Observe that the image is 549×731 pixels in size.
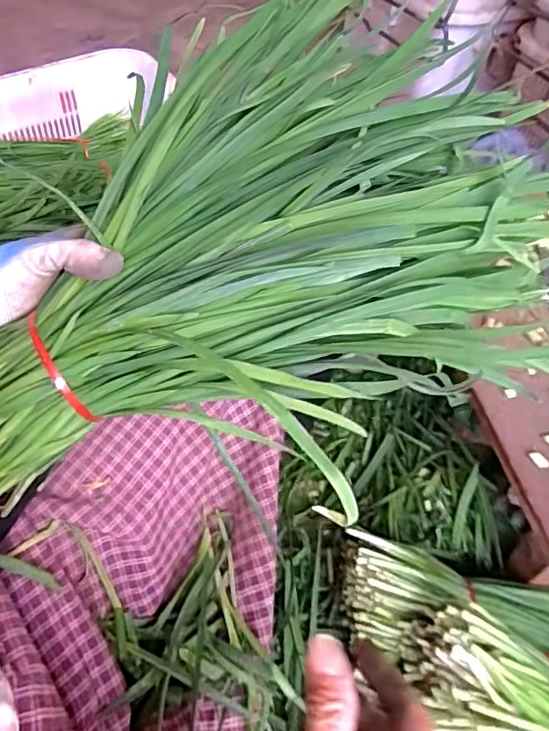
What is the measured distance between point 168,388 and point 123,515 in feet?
0.525

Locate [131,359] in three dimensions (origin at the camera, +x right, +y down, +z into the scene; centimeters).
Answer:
(-9.3, -0.9, 32.0)

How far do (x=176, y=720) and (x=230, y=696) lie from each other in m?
0.044

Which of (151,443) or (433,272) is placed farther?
(151,443)

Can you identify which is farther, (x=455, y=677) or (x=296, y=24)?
(x=455, y=677)

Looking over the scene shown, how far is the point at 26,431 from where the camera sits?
32.4 centimetres

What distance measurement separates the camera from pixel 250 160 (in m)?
0.325

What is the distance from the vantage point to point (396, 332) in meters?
0.338

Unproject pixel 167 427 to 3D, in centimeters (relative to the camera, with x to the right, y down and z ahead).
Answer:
(-10.4, 4.6, 48.0)

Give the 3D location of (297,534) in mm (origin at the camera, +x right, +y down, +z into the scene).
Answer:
(10, 189, 738)

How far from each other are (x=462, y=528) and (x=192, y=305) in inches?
21.04

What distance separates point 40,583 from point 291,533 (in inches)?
15.02

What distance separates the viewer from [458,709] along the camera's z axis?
55.7 centimetres

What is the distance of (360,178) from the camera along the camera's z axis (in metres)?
0.322

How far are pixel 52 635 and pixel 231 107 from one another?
0.394m

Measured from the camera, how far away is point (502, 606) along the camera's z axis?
2.141 ft

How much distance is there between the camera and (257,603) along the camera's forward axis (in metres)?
0.496

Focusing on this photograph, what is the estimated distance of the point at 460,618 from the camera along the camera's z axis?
58.2 cm

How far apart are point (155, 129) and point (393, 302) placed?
18.8 cm

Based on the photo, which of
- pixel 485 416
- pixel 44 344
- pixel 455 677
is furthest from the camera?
pixel 455 677

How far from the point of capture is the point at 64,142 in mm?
793

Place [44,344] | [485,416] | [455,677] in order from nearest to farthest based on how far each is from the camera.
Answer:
[44,344]
[485,416]
[455,677]

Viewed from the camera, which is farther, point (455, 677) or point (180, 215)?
point (455, 677)
